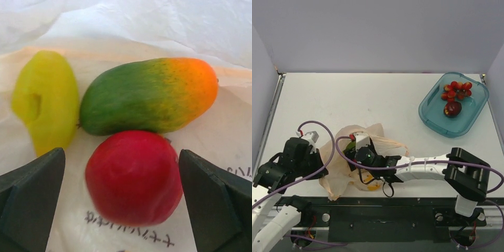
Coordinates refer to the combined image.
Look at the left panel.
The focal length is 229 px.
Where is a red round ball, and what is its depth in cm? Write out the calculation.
Location: (134, 178)
Endpoints: (125, 131), (141, 226)
Size in pixels = √((141 - 125)² + (226 - 131)²) = 96 px
Real size ≈ 6.9 cm
Depth = focal length × real size / size in pixels = 229 × 6.9 / 96 = 16.5 cm
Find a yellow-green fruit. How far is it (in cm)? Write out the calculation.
Location: (46, 100)
Endpoints: (27, 62), (70, 142)
Size in pixels = √((70 - 27)² + (142 - 62)²) = 91 px
Real size ≈ 7.8 cm
Depth = focal length × real size / size in pixels = 229 × 7.8 / 91 = 19.6 cm
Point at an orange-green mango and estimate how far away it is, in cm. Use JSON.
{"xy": [148, 95], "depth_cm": 17.7}
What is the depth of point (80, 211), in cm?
20.9
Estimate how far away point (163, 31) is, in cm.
24.2
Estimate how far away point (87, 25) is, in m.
0.247
